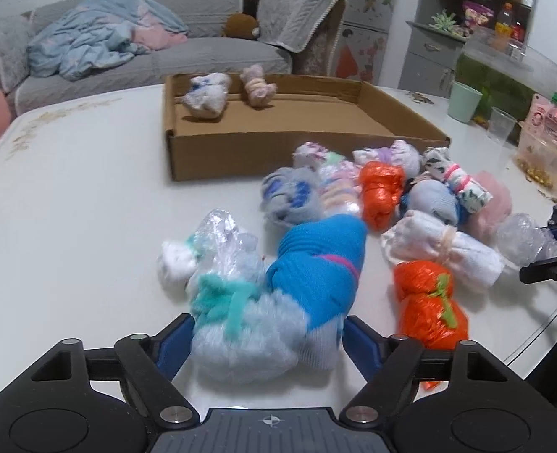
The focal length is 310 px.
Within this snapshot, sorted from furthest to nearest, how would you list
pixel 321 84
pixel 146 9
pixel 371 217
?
pixel 146 9
pixel 321 84
pixel 371 217

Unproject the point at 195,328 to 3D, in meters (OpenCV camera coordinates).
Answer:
(-0.036, 0.044, 0.128)

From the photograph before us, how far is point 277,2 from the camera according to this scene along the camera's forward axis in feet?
4.060

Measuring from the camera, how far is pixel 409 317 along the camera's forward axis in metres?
0.166

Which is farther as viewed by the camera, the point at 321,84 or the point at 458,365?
the point at 321,84

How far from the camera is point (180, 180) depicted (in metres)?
0.285

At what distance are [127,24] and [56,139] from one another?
3.630 feet

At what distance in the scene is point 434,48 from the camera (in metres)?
1.326

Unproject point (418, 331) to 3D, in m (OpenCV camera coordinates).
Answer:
(0.079, 0.057, 0.157)

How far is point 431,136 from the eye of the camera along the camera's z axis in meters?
0.362

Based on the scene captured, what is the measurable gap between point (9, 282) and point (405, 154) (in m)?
0.365

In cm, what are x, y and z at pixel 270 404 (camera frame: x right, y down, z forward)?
(-0.4, 9.1, 14.4)

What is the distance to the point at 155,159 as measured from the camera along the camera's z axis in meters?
0.315

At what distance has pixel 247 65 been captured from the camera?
3.884 feet

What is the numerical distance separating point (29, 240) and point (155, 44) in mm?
1331

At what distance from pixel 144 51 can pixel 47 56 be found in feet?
1.448

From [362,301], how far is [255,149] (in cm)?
17.0

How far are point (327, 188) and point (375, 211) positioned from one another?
42mm

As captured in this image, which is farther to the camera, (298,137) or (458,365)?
(298,137)

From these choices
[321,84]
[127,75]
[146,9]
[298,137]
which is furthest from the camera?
[146,9]

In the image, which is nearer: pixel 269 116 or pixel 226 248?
pixel 226 248

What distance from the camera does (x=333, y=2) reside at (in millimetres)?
1081

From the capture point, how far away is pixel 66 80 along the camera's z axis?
91.5 cm
